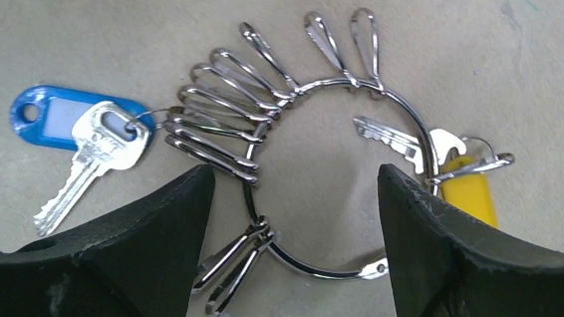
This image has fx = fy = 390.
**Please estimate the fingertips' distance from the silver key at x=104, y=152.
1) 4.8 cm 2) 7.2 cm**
2

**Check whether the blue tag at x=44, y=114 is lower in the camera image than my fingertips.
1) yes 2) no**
2

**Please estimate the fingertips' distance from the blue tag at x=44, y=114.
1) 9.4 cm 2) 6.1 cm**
1

